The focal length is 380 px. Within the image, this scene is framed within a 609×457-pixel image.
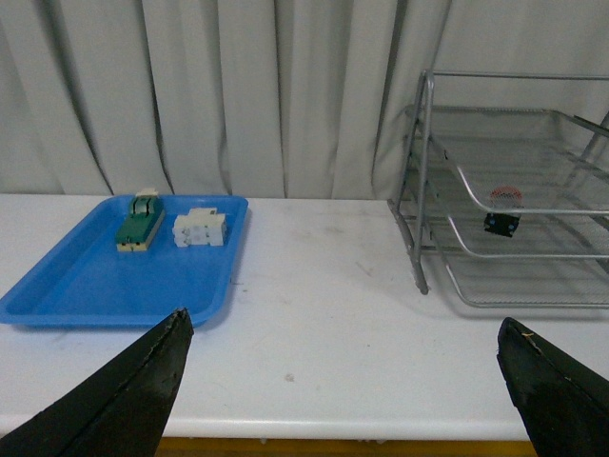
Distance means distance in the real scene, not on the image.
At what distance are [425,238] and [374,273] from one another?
11.7 centimetres

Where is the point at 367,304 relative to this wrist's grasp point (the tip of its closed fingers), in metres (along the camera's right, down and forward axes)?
(0.074, 0.070, 0.396)

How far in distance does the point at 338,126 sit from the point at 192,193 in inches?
11.90

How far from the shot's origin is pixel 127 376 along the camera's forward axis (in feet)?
0.238

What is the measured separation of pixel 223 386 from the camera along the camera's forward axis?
0.388 m

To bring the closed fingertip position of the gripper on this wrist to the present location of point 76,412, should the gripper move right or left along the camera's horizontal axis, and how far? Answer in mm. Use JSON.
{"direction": "left", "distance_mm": 48}

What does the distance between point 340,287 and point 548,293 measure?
288mm

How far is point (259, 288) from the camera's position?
0.521 m

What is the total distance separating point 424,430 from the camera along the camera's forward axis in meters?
0.352

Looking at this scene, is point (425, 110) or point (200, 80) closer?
point (425, 110)

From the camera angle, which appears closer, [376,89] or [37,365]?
[37,365]

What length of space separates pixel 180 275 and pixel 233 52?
0.347m

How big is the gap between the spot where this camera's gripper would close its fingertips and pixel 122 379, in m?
0.053

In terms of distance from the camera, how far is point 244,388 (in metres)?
0.385

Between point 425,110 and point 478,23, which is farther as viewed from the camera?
point 478,23

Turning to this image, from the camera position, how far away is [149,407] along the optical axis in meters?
0.080

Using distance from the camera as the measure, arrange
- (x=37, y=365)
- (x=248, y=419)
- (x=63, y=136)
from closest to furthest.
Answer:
(x=248, y=419) < (x=37, y=365) < (x=63, y=136)

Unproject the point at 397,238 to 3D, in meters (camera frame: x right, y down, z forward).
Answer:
(0.156, 0.007, 0.637)

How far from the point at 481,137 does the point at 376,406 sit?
0.510 meters

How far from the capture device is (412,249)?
58.2cm

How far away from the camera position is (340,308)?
0.490 m

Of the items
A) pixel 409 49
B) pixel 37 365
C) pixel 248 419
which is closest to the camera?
pixel 248 419

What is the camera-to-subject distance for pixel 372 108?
0.626m

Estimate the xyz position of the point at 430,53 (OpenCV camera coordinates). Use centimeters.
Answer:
(19.6, -28.0, 58.5)

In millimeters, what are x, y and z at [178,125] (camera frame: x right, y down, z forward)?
(-216, -187, 649)

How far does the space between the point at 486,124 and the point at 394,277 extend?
1.089 feet

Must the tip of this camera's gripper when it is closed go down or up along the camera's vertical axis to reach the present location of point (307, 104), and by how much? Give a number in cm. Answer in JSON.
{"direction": "up", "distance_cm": 23.6}
